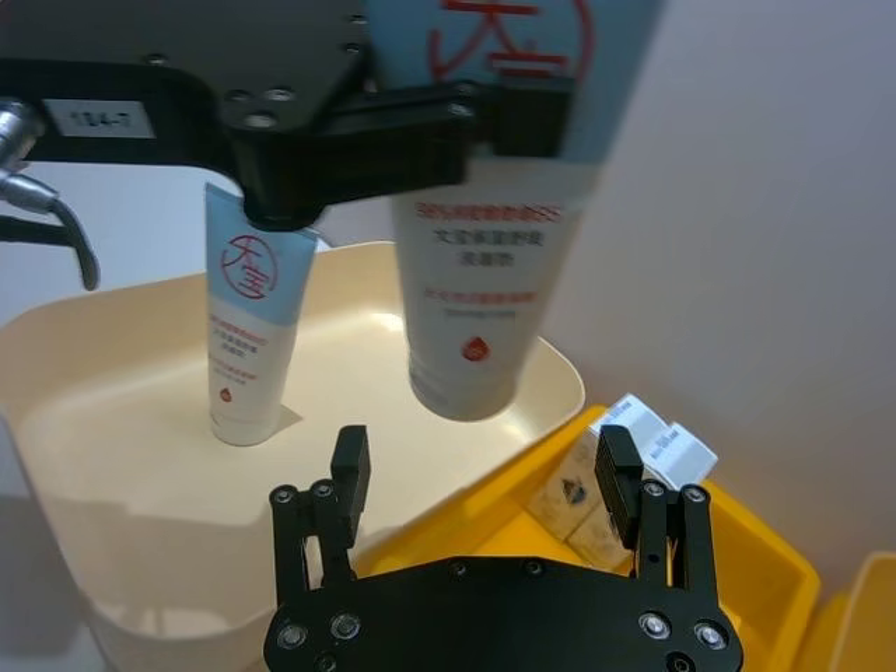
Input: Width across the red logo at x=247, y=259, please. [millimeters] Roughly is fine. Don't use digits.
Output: Thirty-seven millimetres
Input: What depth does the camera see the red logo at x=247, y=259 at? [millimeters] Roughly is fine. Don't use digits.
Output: Three hundred twenty millimetres
